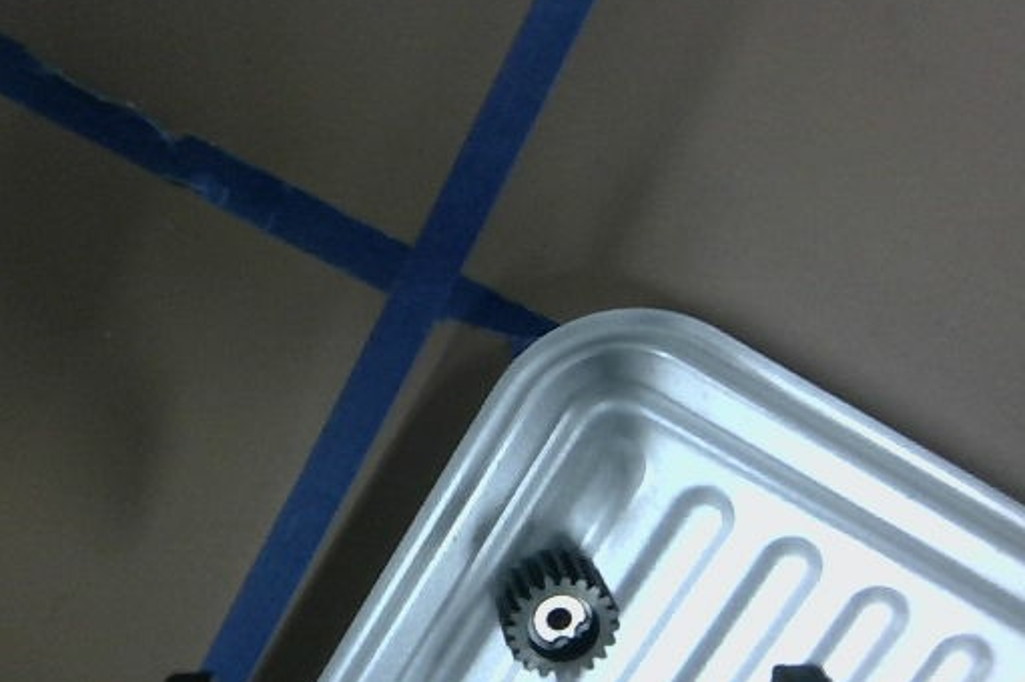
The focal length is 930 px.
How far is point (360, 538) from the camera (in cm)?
18.5
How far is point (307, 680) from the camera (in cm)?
19.0
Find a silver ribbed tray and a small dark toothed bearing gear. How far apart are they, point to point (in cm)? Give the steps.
Silver ribbed tray: pixel (761, 526), depth ~ 17.8 cm
Small dark toothed bearing gear: pixel (560, 618), depth ~ 17.4 cm
Gap across the image ~ 4.2 cm
Depth gap = 17.8 - 17.4 = 0.4 cm
Total distance = sqrt(gap across the image**2 + depth gap**2) = sqrt(4.2**2 + 0.4**2) = 4.2 cm
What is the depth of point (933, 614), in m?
0.18
